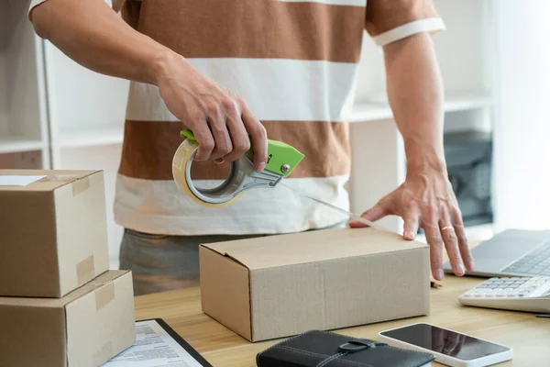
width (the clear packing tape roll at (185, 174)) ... 0.05 meters.
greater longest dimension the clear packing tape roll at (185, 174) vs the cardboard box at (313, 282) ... The cardboard box.
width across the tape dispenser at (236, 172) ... 0.05 meters.
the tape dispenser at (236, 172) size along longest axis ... 0.17 meters.
